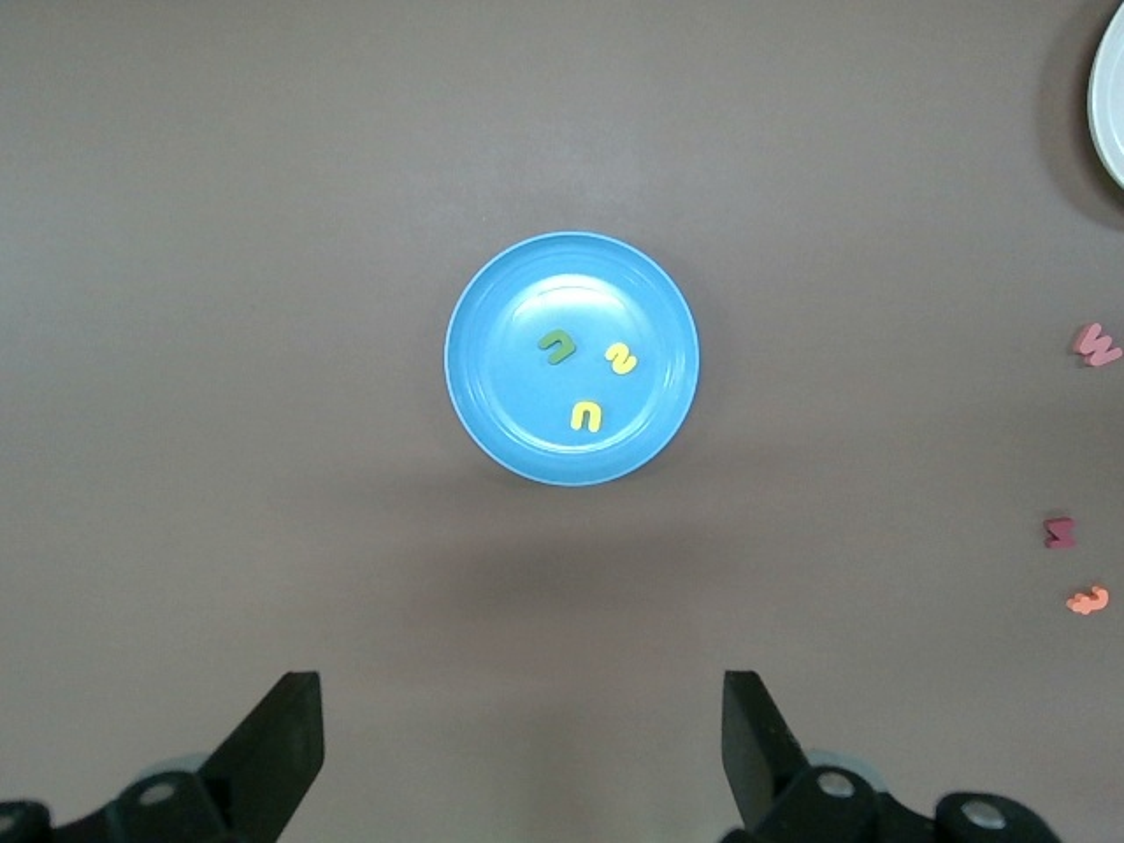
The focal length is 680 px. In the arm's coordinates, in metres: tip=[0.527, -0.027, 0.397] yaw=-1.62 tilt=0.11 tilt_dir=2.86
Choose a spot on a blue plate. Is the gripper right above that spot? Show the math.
Blue plate: pixel (571, 343)
Spot straight below the gripper: (567, 409)
Error right in the picture ≈ 0.004 m
Error up in the picture ≈ 0.053 m
Picture right, in the arm's axes = (cos(yaw), sin(yaw)) = (cos(-1.62), sin(-1.62)) = (-0.049, -0.999)
Picture up, in the arm's axes = (-sin(yaw), cos(yaw)) = (0.999, -0.049)
Move = error right · picture right + error up · picture up = 0.004 · (-0.049, -0.999) + 0.053 · (0.999, -0.049) = (0.053, -0.007) m
New position = tip + move = (0.527, -0.027) + (0.053, -0.007) = (0.580, -0.034) m
Length of the move = √(0.053² + (-0.007)²) = 0.053 m
Lined up (within 0.02 m)? 0.053 ≥ 0.02, so no
